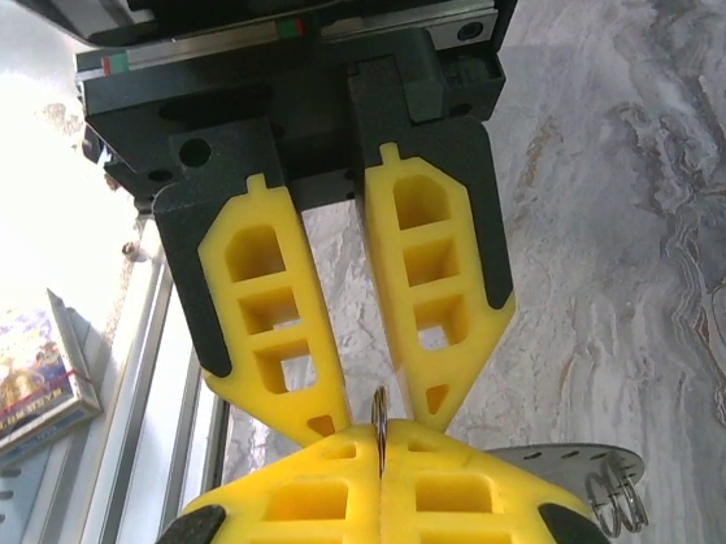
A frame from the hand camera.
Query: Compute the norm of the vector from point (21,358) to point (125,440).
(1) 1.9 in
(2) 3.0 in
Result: 2
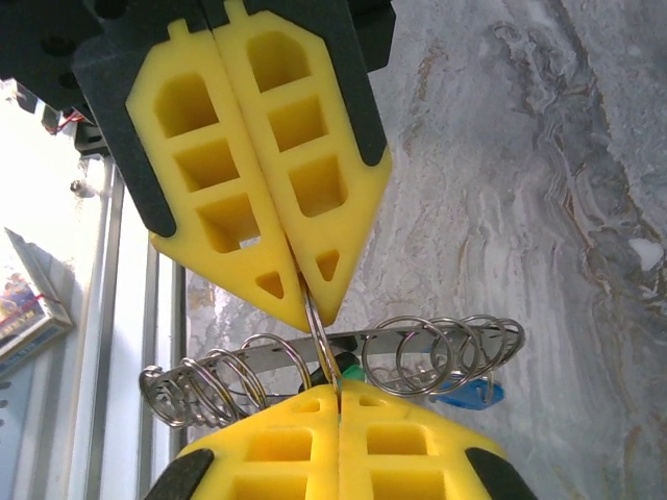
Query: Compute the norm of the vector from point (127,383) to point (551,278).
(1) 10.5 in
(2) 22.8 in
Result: 1
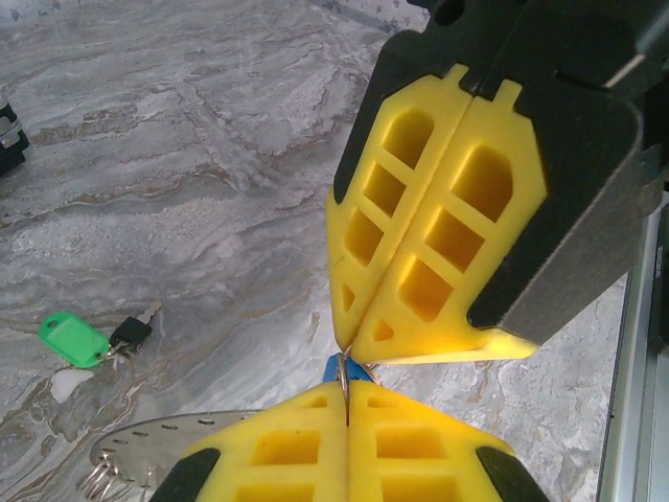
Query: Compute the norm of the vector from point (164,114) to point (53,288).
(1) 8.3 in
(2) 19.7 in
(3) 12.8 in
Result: 1
